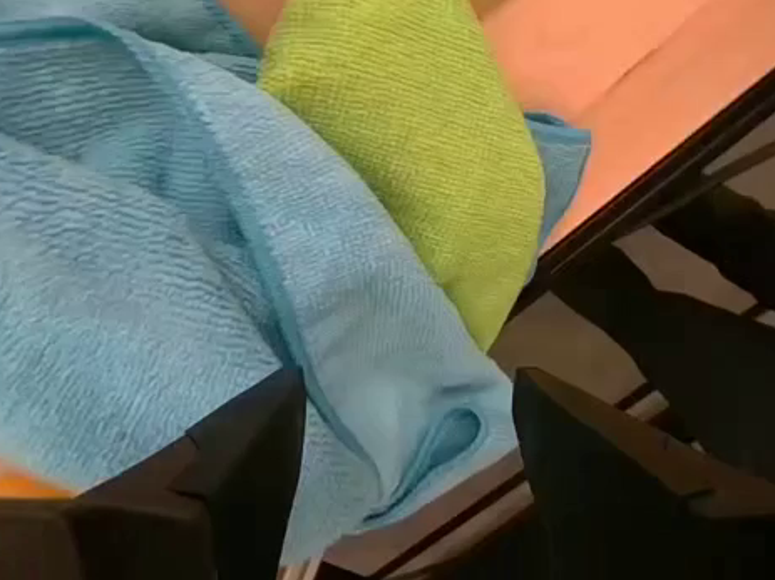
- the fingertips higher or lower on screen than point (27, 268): lower
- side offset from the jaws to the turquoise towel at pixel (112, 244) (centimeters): left: 6.5
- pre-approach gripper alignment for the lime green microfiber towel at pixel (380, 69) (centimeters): left: 0.6 and up: 6.4
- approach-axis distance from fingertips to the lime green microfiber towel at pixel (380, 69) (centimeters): 6.6
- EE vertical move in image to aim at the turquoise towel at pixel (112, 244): up
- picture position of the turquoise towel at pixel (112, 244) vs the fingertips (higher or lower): higher
